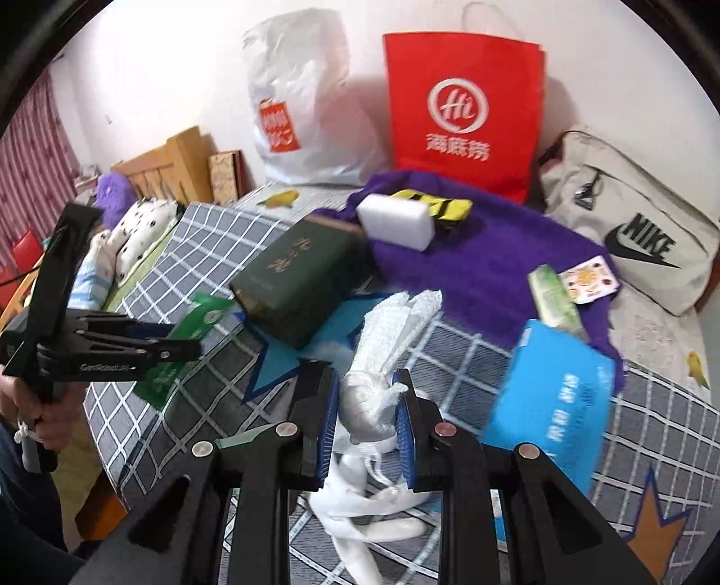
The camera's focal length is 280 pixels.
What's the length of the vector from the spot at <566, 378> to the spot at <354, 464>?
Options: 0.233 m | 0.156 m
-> 0.156 m
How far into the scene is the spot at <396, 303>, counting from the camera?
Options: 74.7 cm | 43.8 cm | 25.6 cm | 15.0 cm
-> 15.0 cm
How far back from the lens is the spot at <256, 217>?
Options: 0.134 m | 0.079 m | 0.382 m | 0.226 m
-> 0.382 m
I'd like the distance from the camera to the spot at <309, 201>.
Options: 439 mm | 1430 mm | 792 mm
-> 439 mm
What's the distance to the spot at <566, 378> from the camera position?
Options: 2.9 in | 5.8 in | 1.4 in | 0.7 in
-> 5.8 in
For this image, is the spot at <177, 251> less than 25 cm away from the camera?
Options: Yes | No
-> No
